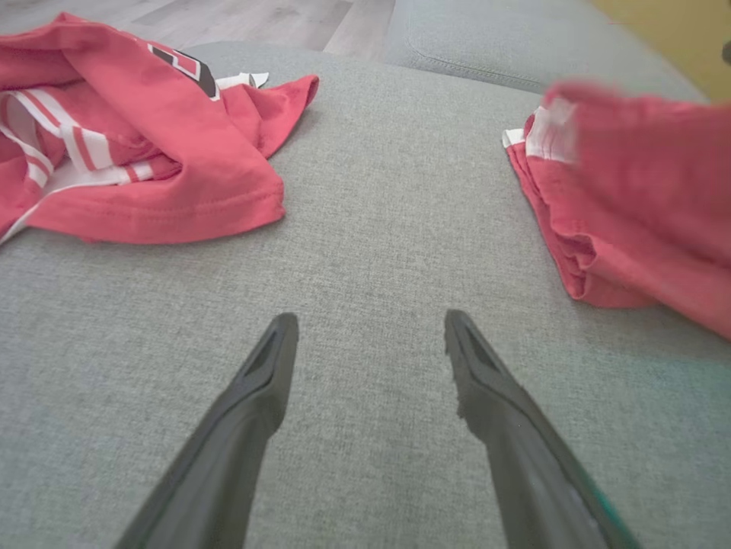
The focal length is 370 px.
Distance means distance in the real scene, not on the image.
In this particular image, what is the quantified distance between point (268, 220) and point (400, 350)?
0.088 m

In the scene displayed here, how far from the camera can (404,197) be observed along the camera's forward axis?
21.6cm

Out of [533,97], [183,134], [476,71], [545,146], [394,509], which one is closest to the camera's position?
[394,509]

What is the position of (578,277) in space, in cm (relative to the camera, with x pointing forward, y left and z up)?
(17.9, -10.3, -0.2)

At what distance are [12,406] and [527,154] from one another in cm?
27.7

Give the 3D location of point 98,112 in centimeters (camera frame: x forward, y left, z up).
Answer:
(19.3, 13.8, 8.4)

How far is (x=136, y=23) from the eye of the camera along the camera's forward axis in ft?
4.585

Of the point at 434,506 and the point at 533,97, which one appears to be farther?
the point at 533,97

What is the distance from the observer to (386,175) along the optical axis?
0.227m

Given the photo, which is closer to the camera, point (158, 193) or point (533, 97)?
point (158, 193)

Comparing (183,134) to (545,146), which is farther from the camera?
(545,146)

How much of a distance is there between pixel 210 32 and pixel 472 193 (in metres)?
1.632

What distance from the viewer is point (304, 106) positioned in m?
0.256

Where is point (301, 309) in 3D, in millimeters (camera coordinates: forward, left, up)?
(161, 28, -15)

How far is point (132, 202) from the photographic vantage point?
15.8 centimetres

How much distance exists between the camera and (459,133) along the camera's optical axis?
275 millimetres

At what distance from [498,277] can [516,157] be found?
0.104m

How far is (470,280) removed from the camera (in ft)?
0.595

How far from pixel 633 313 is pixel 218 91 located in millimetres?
267

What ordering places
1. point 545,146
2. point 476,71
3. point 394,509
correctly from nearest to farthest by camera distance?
point 394,509 < point 545,146 < point 476,71

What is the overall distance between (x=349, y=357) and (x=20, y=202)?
0.573ft

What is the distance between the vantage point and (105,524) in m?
0.112

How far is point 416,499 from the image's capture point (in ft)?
0.410
